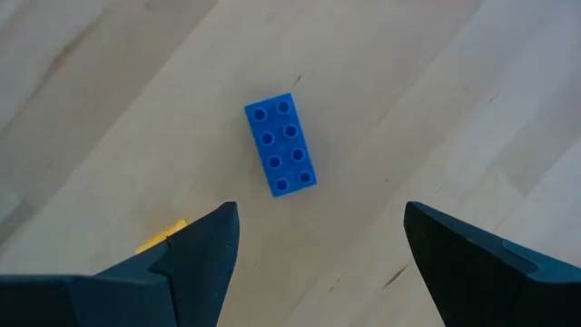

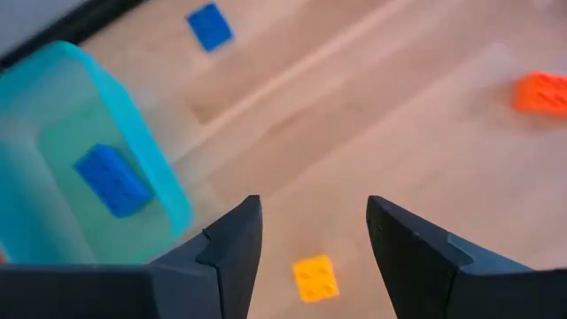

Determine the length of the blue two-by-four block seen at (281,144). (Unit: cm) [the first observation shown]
Maybe 6.3 cm.
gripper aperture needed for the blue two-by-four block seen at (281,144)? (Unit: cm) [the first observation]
I'd put it at 3.2 cm.
